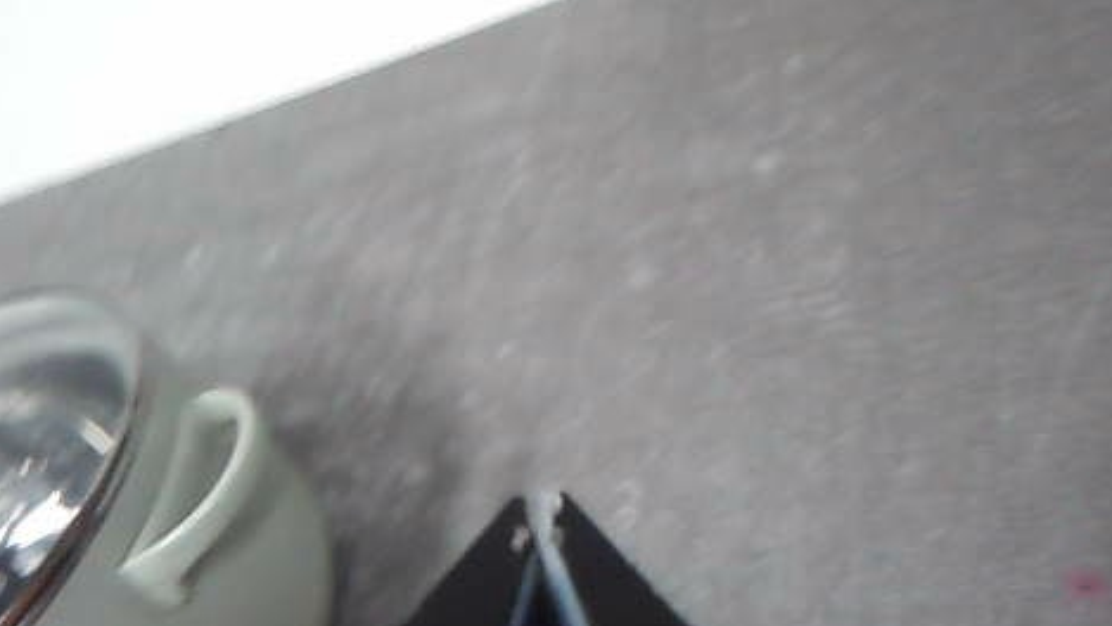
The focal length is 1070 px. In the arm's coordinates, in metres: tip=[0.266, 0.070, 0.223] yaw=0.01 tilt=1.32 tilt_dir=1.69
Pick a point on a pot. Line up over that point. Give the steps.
Pot: pixel (29, 532)
Where the gripper would land: below the image
Error right in the image ≈ -0.274 m
Error up in the image ≈ 0.198 m
Image right, in the arm's axes = (cos(yaw), sin(yaw)) = (cos(0.01), sin(0.01)) = (1.000, 0.010)
Image up, in the arm's axes = (-sin(yaw), cos(yaw)) = (-0.010, 1.000)
Move = error right × image right + error up × image up = -0.274 × (1.000, 0.010) + 0.198 × (-0.010, 1.000) = (-0.276, 0.195) m
Goal = tip + move = (0.266, 0.070) + (-0.276, 0.195) = (-0.010, 0.265) m
Distance to move = √((-0.276)² + 0.195²) = 0.338 m
Lined up already (within 0.02 m)? 0.338 ≥ 0.02, so no
